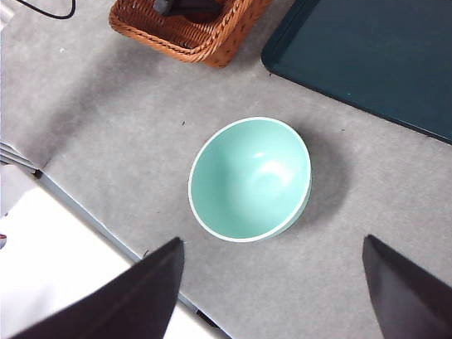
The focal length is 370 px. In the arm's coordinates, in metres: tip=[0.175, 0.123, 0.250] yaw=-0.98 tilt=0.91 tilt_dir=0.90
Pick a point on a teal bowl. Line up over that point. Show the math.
Teal bowl: at (250, 179)
Going straight down, the gripper lands at: (370, 311)
Offset right in the image: about -0.108 m
Offset up in the image: about 0.132 m
Image right, in the arm's axes = (cos(yaw), sin(yaw)) = (cos(-0.98), sin(-0.98)) = (0.557, -0.830)
Image up, in the arm's axes = (-sin(yaw), cos(yaw)) = (0.830, 0.557)
Move = offset right * image right + offset up * image up = -0.108 * (0.557, -0.830) + 0.132 * (0.830, 0.557) = (0.049, 0.163) m
Goal = tip + move = (0.175, 0.123) + (0.049, 0.163) = (0.224, 0.286) m
Distance to move = sqrt(0.049^2 + 0.163^2) = 0.170 m
Lined up before the move (within 0.02 m)? 0.170 >= 0.02, so no
